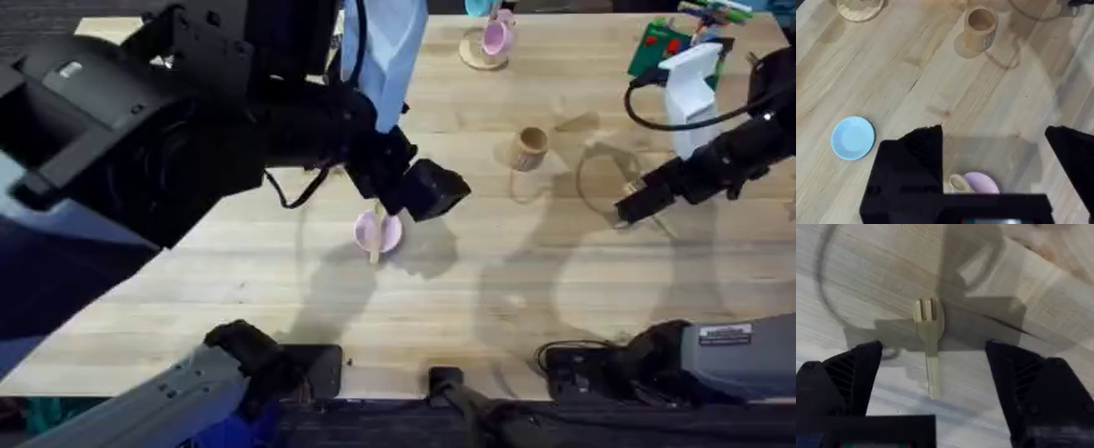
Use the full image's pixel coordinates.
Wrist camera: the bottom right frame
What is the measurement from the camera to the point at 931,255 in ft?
0.54

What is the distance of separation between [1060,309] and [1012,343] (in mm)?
49

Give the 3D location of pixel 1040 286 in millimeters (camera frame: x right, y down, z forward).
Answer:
(76, -39, 185)

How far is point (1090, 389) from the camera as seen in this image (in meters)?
0.26

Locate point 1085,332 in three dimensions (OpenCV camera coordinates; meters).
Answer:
(0.127, -0.004, 0.213)

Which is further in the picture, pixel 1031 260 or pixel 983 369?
pixel 983 369

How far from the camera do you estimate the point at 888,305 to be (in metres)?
0.18

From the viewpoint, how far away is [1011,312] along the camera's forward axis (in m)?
0.20

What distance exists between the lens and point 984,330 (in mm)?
204

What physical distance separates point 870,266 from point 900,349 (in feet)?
0.26

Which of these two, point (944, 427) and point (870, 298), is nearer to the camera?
point (870, 298)

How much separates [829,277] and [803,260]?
0.82 inches

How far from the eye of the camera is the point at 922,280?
17.4 centimetres

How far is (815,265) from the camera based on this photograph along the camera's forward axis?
0.528 ft

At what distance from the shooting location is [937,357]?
21.4 cm

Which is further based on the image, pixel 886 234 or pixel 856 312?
pixel 856 312

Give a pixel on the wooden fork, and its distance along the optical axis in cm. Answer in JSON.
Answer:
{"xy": [930, 336], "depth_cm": 19.9}

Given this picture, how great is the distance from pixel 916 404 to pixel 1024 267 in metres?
0.18
